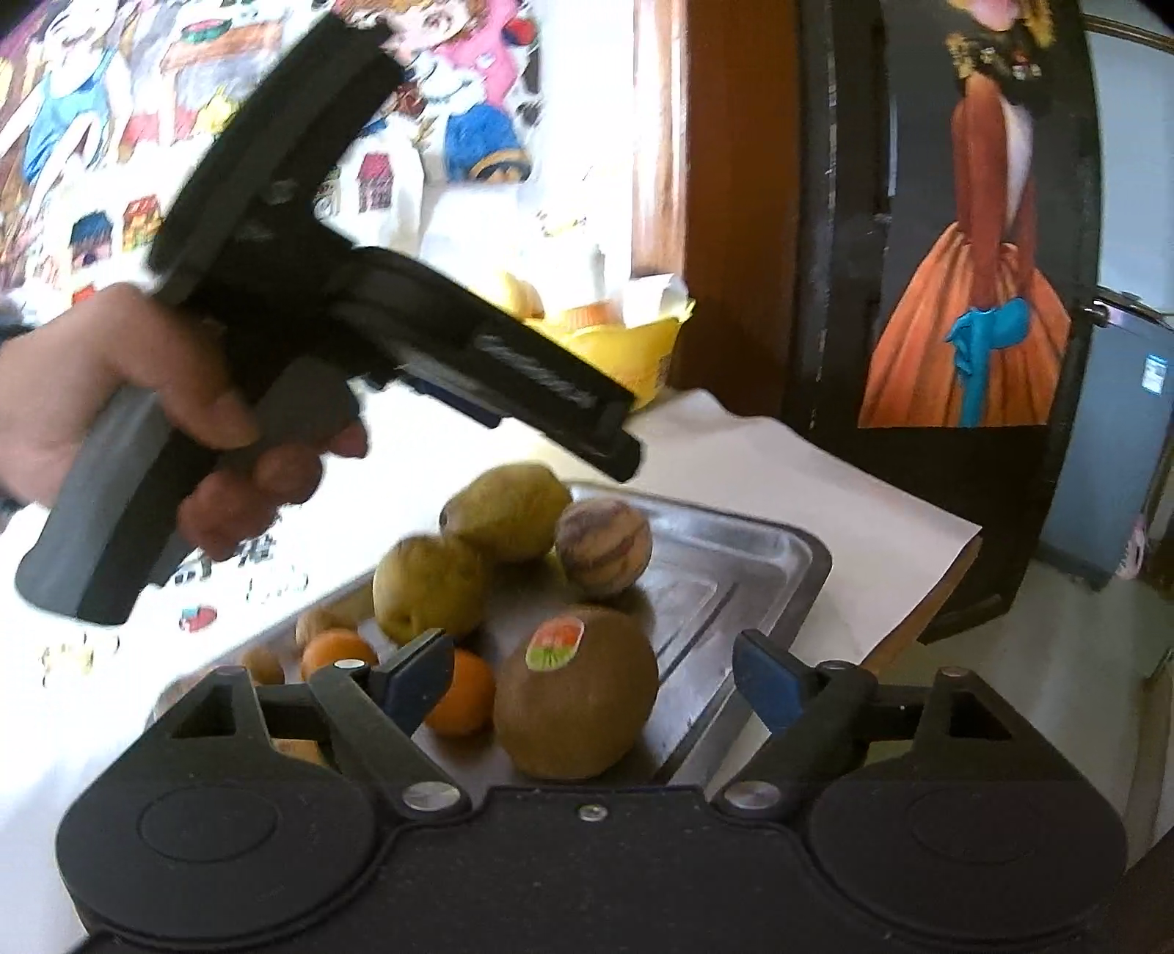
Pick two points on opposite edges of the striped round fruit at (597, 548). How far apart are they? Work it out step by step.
Real span ≈ 4.5 cm
Edge pixels: (554, 548), (651, 548)
Span in the image = 651 − 554 = 97 px
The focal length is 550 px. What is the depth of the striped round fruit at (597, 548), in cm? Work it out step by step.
Depth = focal length × real span ÷ span in the image = 550 × 4.5 ÷ 97 = 25.5 cm
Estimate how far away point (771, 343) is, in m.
0.65
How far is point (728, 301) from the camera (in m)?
0.58
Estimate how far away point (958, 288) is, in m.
0.67
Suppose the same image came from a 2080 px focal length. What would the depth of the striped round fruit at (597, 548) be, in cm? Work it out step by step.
Depth = focal length × real span ÷ span in the image = 2080 × 4.5 ÷ 97 = 96.5 cm
